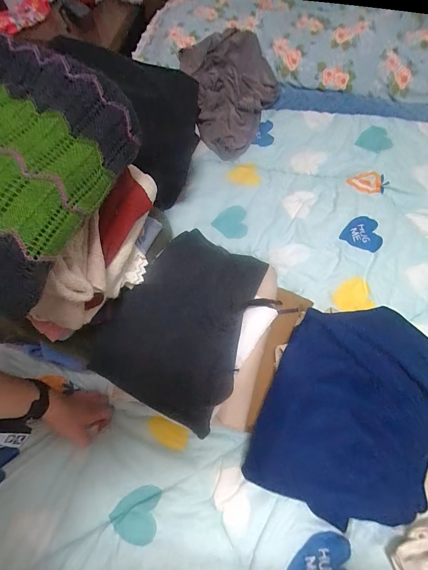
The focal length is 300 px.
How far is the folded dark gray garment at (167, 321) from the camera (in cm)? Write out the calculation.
Opposite edges: (218, 246), (143, 404)
Actual span ≈ 29.1 cm
Span in the image = sqrt((218 - 143)^2 + (404 - 246)^2) = 175 px
Distance = focal length * actual span / span in the image = 300 * 29.1 / 175 = 49.9 cm
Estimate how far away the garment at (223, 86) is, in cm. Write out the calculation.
Opposite edges: (211, 34), (244, 151)
Actual span ≈ 29.1 cm
Span in the image = sqrt((244 - 211)^2 + (151 - 34)^2) = 122 px
Distance = focal length * actual span / span in the image = 300 * 29.1 / 122 = 71.6 cm
